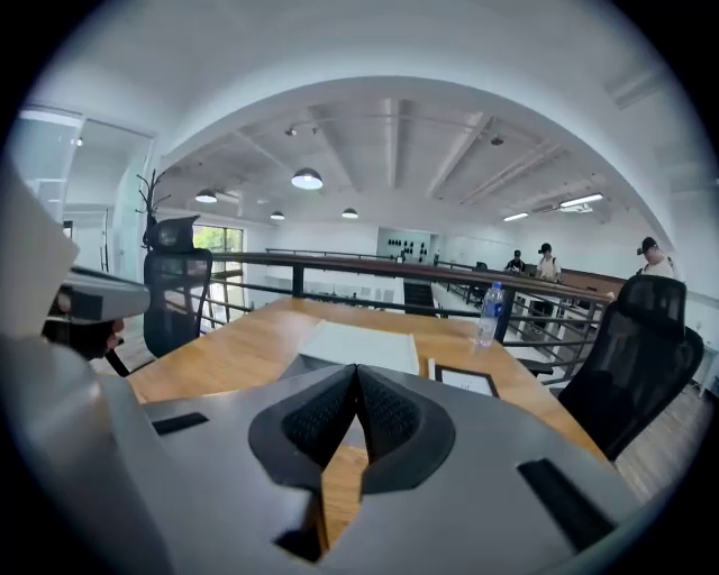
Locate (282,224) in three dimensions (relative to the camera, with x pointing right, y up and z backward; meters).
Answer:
(-3.427, 2.592, -6.758)

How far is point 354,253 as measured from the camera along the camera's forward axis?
650.6 cm

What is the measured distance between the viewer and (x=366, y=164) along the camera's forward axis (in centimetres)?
438.0

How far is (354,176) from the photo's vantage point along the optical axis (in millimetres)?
5144

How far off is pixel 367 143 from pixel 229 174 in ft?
14.075

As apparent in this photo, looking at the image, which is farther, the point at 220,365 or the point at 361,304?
the point at 361,304

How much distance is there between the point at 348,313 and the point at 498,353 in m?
0.616

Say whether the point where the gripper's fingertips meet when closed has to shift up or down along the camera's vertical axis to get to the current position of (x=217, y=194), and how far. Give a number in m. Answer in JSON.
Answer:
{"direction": "up", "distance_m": 2.437}

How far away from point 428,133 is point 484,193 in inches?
108.34

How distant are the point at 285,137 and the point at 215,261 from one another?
3620 mm

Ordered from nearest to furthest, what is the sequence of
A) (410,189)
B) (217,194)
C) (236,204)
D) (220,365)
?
(220,365), (217,194), (236,204), (410,189)

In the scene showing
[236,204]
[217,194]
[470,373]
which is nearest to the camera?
[470,373]

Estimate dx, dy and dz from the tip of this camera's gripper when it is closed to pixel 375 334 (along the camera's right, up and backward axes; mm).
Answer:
(45, -79, -320)

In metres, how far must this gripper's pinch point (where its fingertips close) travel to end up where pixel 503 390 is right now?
0.466

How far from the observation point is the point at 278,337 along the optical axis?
48.6cm

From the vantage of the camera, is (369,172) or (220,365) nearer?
(220,365)

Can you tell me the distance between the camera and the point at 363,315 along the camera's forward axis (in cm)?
75.8

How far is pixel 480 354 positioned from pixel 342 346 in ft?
1.539

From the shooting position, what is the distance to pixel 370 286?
19.968 feet

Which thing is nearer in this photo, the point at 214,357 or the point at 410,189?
the point at 214,357

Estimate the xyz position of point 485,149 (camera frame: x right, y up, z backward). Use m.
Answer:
(2.685, 2.874, -2.548)

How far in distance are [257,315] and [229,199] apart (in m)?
5.262

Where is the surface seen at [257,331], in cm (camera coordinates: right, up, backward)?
(-34.1, -16.1, -49.6)

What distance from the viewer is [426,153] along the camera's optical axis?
347.3cm

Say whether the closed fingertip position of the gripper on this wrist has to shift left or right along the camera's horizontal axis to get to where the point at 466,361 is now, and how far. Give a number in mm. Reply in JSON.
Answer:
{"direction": "right", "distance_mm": 331}

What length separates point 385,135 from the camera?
10.120 feet

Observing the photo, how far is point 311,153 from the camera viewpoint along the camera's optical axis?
3689 mm
